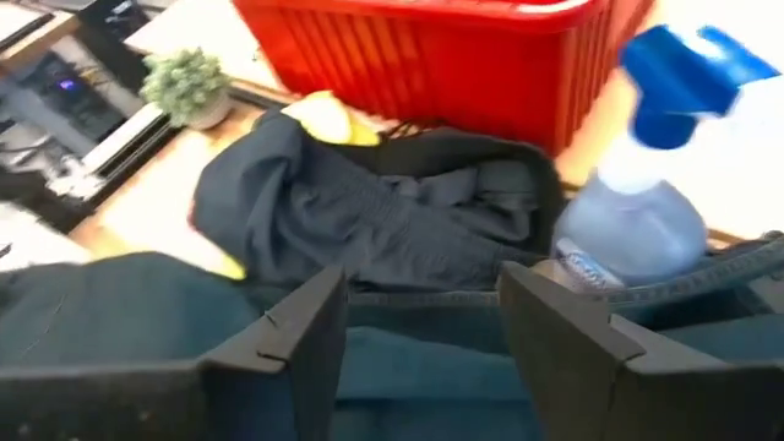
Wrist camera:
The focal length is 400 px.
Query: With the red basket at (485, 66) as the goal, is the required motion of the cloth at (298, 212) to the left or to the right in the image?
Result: Right.
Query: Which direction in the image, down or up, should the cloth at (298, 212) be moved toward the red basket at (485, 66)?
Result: Up.
